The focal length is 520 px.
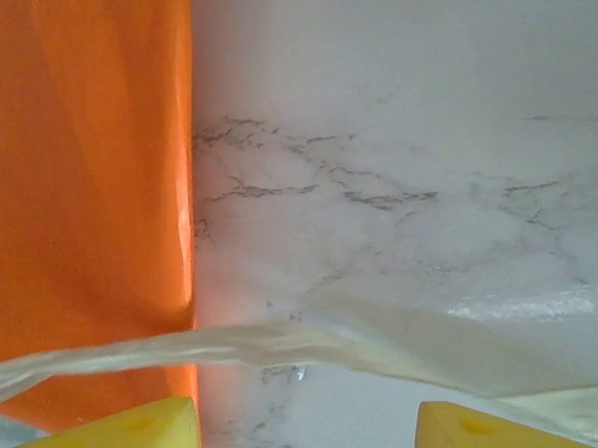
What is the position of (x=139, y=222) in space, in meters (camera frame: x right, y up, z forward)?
(-0.054, 0.000, 0.176)

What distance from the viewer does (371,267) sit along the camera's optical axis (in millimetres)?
172

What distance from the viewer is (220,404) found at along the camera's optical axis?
234 mm

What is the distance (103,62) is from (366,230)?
96 millimetres

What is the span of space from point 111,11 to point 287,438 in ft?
0.586

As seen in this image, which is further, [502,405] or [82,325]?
[82,325]

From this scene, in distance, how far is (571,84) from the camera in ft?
0.416

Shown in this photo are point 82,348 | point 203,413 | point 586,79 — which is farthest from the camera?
point 203,413

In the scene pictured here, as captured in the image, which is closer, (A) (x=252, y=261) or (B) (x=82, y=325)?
(A) (x=252, y=261)

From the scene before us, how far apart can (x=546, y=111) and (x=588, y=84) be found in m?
0.011

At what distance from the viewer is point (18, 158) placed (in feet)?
0.638

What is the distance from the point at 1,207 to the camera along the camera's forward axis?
21.5 cm

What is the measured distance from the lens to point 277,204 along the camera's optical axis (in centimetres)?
17.9

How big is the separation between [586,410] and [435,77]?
0.112 metres

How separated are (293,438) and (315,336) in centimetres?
5.8

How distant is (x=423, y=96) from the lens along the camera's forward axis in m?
0.144

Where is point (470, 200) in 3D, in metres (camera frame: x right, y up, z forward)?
(0.050, 0.007, 0.149)

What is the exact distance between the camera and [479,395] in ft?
0.562

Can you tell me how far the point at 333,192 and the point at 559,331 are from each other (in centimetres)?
8.0

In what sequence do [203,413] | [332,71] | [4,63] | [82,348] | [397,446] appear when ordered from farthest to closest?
[203,413] → [82,348] → [397,446] → [4,63] → [332,71]

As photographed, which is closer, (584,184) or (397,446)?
(584,184)

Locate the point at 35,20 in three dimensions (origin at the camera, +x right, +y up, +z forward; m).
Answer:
(-0.081, 0.063, 0.158)

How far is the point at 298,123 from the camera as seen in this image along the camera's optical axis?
0.537 feet
